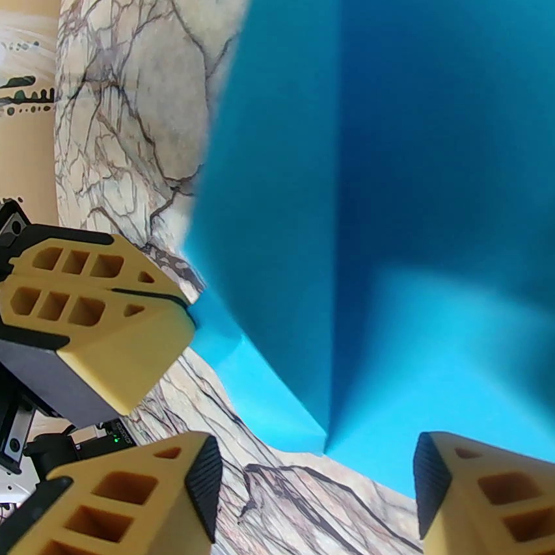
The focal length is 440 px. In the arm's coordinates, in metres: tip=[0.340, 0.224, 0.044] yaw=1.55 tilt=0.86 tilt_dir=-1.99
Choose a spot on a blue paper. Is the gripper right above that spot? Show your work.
Blue paper: at (393, 237)
Spot straight below the gripper: (436, 383)
Gap right in the image ≈ -0.016 m
Gap up in the image ≈ 0.041 m
Image right, in the arm's axes = (cos(yaw), sin(yaw)) = (cos(1.55), sin(1.55)) = (0.021, 1.000)
Image up, in the arm's axes = (-sin(yaw), cos(yaw)) = (-1.000, 0.021)
Move = gap right × image right + gap up × image up = -0.016 × (0.021, 1.000) + 0.041 × (-1.000, 0.021) = (-0.041, -0.015) m
Target = tip + move = (0.340, 0.224) + (-0.041, -0.015) = (0.299, 0.209) m
Distance to move = √((-0.041)² + (-0.015)²) = 0.044 m
Lined up (within 0.02 m)? 0.044 ≥ 0.02, so no
